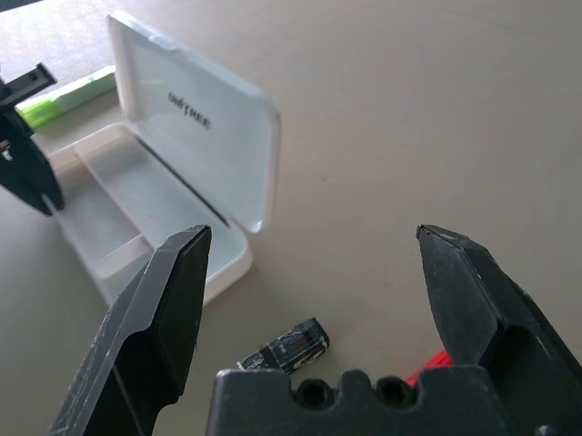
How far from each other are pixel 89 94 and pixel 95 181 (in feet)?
0.484

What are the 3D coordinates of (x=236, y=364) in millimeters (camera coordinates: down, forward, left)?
(79, 192, 26)

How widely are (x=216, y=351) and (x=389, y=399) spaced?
0.153 metres

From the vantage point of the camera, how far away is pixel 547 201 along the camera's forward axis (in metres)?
0.241

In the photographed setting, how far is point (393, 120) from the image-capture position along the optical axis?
31.5cm

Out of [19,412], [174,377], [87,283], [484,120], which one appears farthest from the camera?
[484,120]

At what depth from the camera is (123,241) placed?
0.250m

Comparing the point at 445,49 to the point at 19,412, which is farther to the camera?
the point at 445,49

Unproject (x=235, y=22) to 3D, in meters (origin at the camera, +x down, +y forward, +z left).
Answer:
(-0.269, 0.490, 0.070)

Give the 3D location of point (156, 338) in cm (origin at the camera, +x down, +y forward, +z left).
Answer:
(2.7, 7.9, 2.8)

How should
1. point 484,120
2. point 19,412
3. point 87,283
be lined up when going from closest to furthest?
point 19,412, point 87,283, point 484,120

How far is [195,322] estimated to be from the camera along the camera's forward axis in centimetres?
10.5

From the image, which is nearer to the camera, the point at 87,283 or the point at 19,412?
the point at 19,412

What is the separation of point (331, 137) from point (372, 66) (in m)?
0.126

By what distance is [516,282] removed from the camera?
0.206 metres

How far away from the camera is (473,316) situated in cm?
8.6

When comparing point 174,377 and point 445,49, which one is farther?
point 445,49

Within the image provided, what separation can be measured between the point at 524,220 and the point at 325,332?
0.153 m

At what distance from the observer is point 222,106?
7.91 inches

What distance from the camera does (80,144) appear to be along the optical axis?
31.4 cm

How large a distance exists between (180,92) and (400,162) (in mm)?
169

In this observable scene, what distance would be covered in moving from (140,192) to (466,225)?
237mm

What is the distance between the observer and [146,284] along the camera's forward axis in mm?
88
